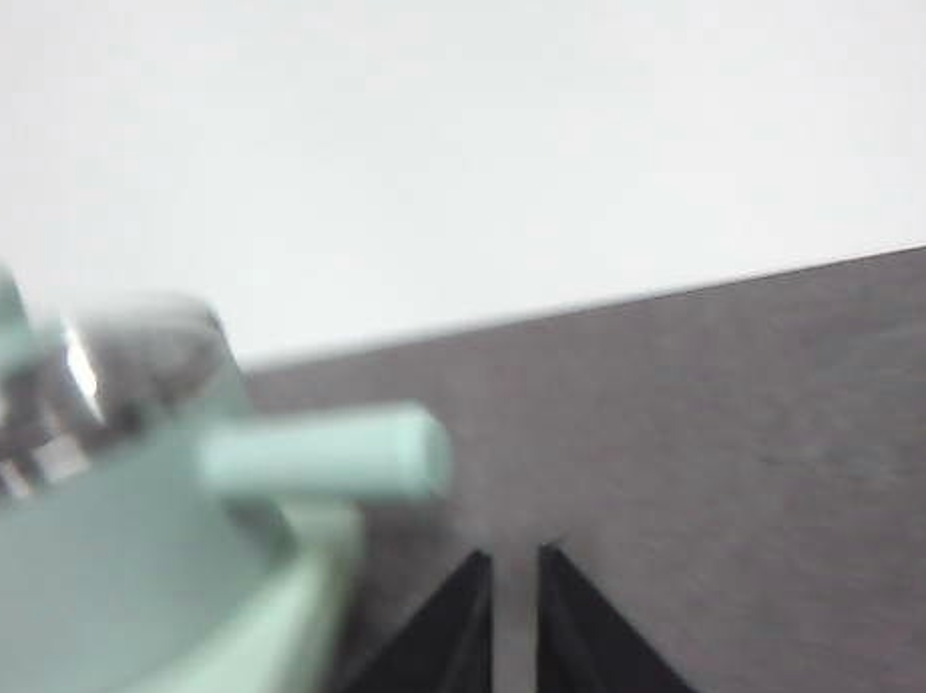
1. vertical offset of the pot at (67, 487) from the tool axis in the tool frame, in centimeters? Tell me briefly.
The gripper should go 6.7 cm down.
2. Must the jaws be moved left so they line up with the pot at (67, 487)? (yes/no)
Yes.
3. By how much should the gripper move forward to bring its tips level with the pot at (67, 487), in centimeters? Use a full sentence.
Ignoring sideways offset, the pot at (67, 487) is ahead of the fingertips along the approach axis by 14.7 cm.
